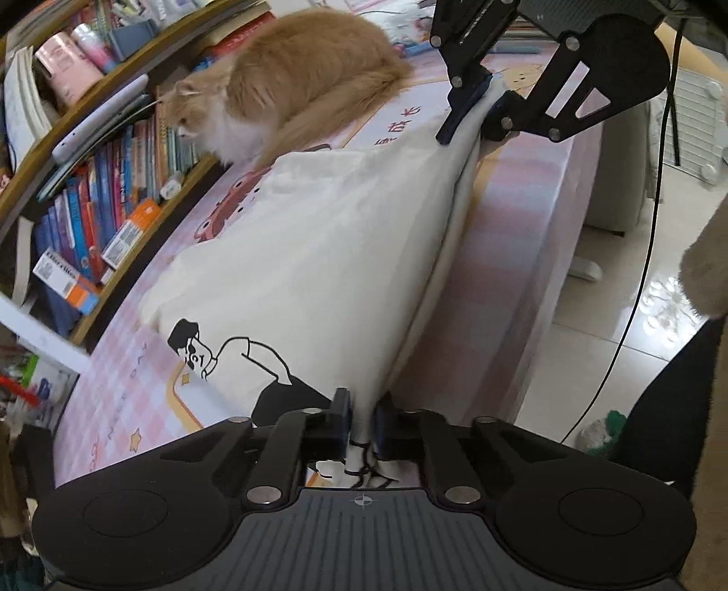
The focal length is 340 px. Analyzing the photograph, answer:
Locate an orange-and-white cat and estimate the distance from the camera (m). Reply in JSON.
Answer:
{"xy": [291, 87], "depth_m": 0.396}

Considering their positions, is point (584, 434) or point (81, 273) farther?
point (584, 434)

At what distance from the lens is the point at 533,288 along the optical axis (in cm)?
17.1

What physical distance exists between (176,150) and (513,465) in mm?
750

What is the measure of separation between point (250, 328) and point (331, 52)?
1.306 feet

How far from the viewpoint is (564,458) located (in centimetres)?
6.3

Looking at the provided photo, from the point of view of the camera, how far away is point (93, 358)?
0.451 m

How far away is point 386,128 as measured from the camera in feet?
1.143

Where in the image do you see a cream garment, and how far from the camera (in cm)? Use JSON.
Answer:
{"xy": [319, 255], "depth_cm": 23.9}

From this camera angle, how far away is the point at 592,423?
0.609 m

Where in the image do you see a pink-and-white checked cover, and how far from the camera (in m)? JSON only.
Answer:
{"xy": [510, 255], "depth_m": 0.185}

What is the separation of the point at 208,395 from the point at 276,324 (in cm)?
8.8

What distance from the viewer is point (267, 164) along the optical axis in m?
0.466

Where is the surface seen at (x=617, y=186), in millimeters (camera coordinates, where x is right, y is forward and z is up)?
(731, 732, 363)

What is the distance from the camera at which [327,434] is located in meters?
0.090

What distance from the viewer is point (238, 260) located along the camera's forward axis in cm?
27.6

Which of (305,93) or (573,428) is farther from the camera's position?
(573,428)

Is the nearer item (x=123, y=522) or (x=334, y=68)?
(x=123, y=522)

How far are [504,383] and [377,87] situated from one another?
0.434 m

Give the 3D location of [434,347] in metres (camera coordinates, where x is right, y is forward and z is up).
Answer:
(0.037, 0.177, -0.019)
